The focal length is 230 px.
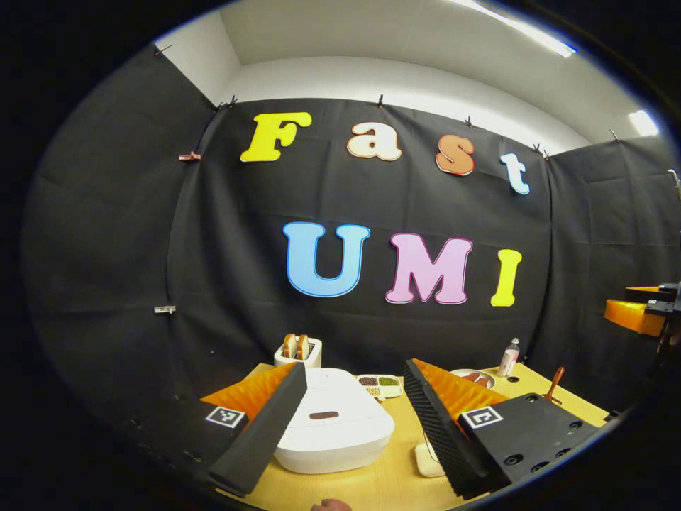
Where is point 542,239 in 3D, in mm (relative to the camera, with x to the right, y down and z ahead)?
(953, -95, 756)

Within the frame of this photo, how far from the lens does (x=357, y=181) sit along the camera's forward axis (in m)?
0.85

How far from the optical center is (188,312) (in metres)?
0.79

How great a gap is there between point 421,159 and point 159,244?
45.65 inches

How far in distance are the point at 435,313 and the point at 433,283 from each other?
0.447 feet

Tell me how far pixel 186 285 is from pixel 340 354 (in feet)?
2.37

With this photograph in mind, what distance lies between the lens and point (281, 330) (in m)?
0.82

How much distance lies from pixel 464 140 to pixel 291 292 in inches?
43.44

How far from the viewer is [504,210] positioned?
0.79 metres

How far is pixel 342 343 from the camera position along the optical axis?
0.82 meters

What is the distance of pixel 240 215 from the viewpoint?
82.4 cm

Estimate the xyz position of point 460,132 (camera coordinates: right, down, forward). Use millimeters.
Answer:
(568, -687, 836)

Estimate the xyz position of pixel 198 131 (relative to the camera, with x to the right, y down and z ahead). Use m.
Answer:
(-0.699, -0.685, 0.785)

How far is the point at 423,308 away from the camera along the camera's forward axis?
81.5 cm

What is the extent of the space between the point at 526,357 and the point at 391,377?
721 mm

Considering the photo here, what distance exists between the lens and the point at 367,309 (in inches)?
32.68

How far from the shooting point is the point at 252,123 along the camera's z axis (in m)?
0.84

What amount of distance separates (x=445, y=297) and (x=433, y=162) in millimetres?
645
